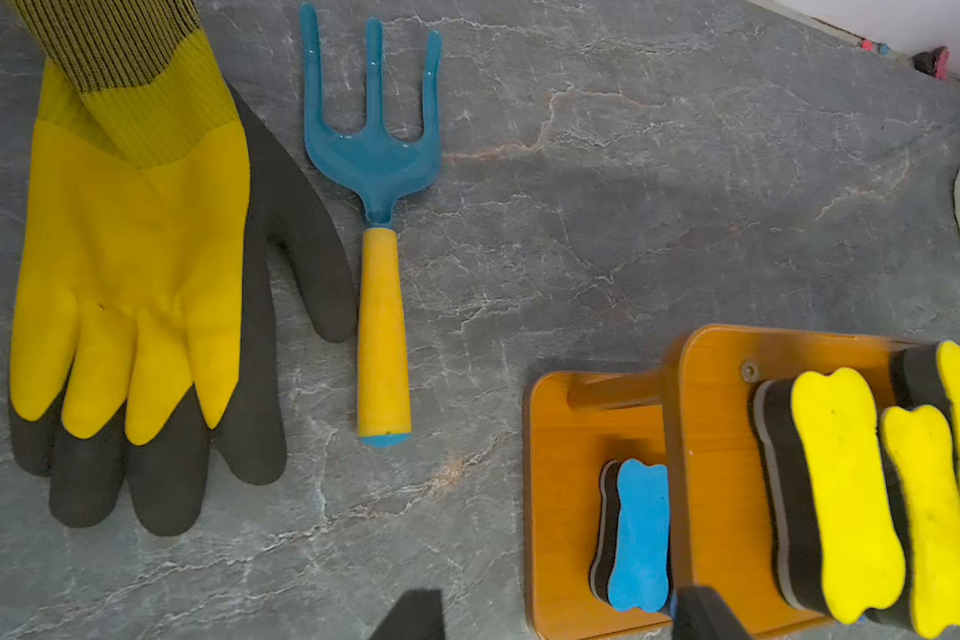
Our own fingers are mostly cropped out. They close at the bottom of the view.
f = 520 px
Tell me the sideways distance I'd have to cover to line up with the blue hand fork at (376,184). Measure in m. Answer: 0.091 metres left or so.
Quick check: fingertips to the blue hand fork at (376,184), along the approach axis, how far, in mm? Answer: That'd be 212 millimetres.
